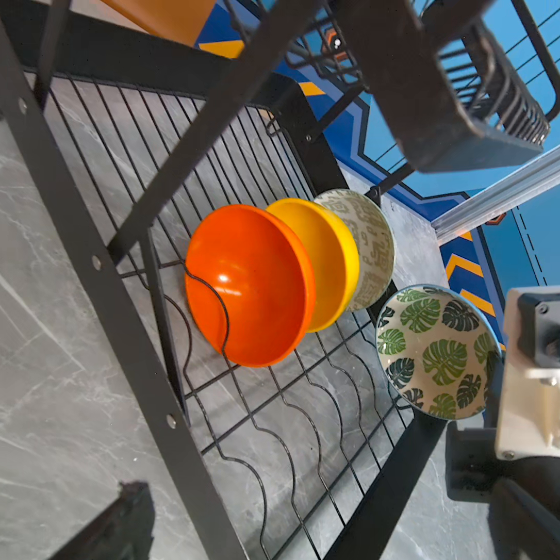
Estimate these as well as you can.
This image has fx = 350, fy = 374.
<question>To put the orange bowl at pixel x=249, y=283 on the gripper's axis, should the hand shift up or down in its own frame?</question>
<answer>down</answer>
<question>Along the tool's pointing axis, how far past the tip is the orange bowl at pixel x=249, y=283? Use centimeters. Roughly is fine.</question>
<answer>19</answer>
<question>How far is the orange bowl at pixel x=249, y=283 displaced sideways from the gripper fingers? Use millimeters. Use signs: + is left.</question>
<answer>61</answer>
